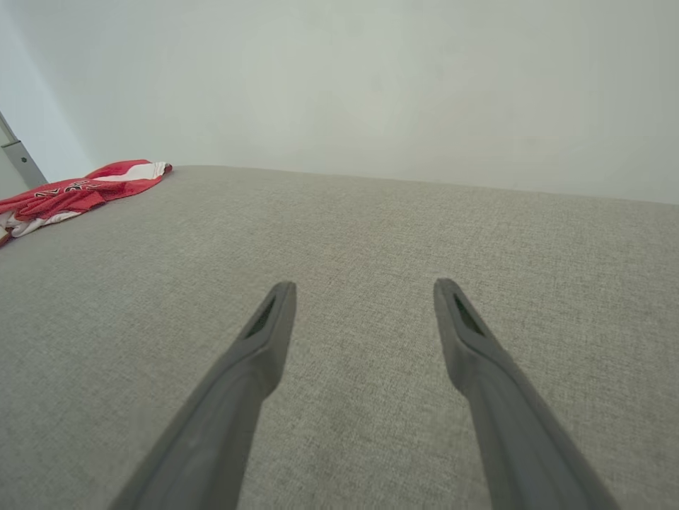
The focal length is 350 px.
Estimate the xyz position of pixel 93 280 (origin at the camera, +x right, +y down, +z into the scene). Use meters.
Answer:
(-0.178, 0.019, 0.267)

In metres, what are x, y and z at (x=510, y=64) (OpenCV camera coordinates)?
(0.192, -0.216, 0.384)

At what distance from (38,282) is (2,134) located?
901mm

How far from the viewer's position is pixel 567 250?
194 millimetres

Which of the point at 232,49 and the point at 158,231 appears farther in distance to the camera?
the point at 232,49

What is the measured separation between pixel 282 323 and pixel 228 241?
0.198 meters

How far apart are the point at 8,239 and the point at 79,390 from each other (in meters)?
0.335

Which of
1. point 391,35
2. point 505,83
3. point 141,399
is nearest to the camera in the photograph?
point 141,399

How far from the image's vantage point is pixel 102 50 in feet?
2.497

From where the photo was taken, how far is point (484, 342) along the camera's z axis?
0.081 m

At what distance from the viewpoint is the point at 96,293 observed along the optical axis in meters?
0.252

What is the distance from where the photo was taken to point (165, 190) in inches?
16.97

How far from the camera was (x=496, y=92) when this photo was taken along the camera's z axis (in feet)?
1.329

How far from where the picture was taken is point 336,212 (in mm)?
292

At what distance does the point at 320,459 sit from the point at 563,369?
102 mm

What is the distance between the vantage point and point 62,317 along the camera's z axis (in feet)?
0.779

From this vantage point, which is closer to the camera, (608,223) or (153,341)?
(153,341)

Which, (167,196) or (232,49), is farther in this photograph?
(232,49)

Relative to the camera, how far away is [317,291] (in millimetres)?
202

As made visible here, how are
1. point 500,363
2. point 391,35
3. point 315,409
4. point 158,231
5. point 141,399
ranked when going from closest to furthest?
point 500,363
point 315,409
point 141,399
point 158,231
point 391,35

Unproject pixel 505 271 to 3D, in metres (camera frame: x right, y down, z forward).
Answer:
(0.094, 0.009, 0.187)

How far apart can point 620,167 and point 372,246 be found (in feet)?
1.110

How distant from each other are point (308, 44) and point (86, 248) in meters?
0.388
